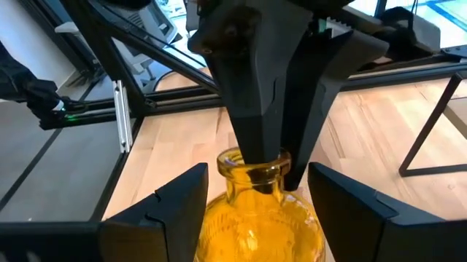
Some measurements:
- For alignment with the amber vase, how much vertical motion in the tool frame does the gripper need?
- 1.6 centimeters down.
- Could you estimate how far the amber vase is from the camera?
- 9.8 centimeters.
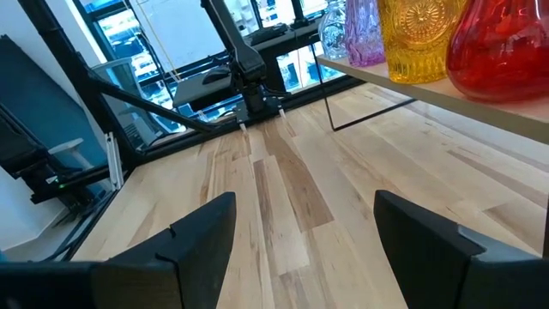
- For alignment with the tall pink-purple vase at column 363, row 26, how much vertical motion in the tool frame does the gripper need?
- 8.3 centimeters up.
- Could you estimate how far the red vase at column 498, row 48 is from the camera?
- 14.6 centimeters.
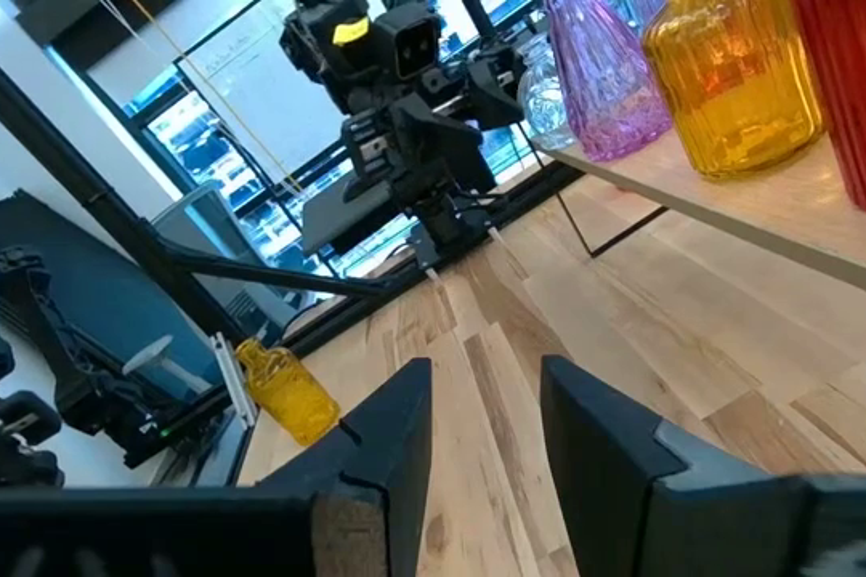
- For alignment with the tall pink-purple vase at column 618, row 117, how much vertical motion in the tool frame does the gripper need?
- 4.3 centimeters up.
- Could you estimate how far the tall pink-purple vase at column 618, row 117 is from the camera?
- 33.3 centimeters.
